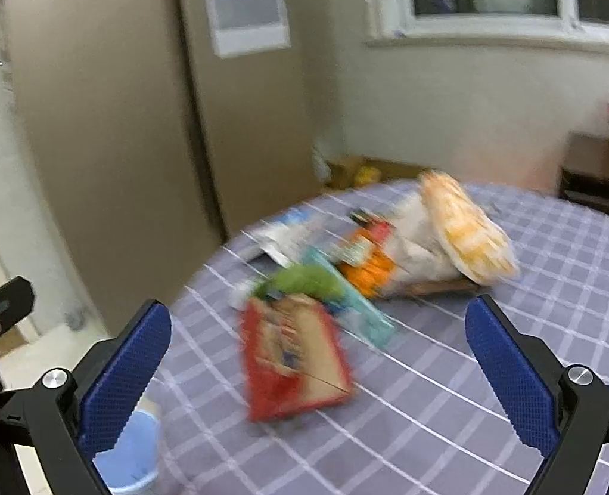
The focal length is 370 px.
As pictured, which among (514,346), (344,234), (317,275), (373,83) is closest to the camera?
(514,346)

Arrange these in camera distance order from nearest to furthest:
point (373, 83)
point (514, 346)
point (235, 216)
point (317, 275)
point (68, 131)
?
1. point (514, 346)
2. point (317, 275)
3. point (68, 131)
4. point (235, 216)
5. point (373, 83)

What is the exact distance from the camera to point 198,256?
41.49 inches

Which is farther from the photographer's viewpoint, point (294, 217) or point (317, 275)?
point (294, 217)

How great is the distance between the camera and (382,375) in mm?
278

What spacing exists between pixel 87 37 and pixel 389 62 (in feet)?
3.644

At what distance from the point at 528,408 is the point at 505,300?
0.286 meters

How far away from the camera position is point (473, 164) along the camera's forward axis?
4.188ft

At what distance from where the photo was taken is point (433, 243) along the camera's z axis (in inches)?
12.98

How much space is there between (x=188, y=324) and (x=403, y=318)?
212 mm

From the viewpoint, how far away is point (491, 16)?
1.044 meters

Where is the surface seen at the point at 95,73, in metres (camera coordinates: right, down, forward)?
(-0.489, -0.381, 0.678)

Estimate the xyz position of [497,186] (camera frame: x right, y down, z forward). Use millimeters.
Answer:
(311, -90, 529)

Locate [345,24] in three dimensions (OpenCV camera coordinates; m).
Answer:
(0.168, -0.933, 1.339)

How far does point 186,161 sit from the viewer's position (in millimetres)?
935

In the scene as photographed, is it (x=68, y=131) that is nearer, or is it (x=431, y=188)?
(x=431, y=188)

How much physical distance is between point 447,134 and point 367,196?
3.032 feet

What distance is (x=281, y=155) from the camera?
1.186 meters

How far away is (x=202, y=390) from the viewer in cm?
28.5

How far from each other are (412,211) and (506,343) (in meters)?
0.313

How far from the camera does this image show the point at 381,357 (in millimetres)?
295

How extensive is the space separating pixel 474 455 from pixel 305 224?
0.328m

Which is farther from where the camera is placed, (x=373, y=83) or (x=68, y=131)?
(x=373, y=83)
